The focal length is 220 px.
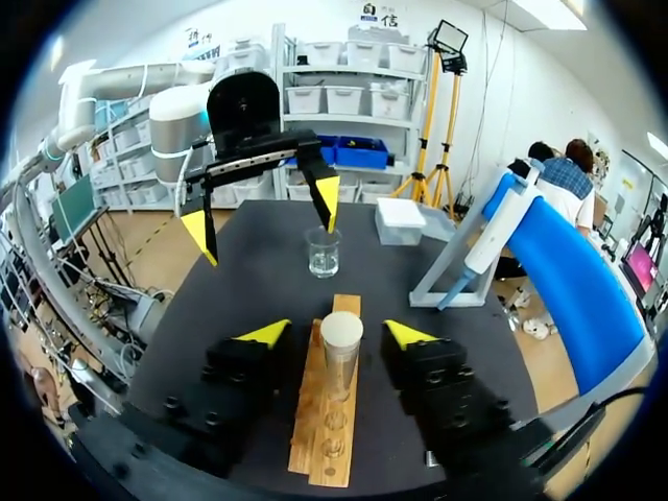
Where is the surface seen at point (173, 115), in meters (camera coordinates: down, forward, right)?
(-0.185, 0.207, -0.236)

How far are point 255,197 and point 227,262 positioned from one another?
5.355 feet

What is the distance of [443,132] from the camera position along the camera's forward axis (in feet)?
6.173

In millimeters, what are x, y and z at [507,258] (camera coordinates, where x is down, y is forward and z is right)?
(104, 1337, 1308)

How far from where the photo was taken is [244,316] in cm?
34.7

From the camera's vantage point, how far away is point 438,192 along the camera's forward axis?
1.913 meters

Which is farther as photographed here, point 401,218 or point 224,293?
point 401,218

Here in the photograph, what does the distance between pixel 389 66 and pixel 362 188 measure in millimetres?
1150

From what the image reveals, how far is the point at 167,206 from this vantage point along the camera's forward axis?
6.798 ft

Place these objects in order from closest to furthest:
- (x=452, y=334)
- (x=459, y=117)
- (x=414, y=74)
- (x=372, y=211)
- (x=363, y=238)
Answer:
(x=452, y=334), (x=363, y=238), (x=372, y=211), (x=414, y=74), (x=459, y=117)

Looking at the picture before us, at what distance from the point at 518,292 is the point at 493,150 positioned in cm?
177.8

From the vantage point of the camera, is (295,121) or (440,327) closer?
(440,327)

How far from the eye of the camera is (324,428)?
0.154m

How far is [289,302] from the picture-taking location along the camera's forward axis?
38.2cm

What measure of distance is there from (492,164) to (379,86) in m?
1.699

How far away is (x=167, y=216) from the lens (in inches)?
81.76

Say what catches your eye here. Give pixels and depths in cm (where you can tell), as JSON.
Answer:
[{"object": "white box", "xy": [402, 221], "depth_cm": 49.2}, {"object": "beaker", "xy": [321, 252]}, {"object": "tube", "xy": [341, 356]}]

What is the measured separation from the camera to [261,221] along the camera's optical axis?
590 mm
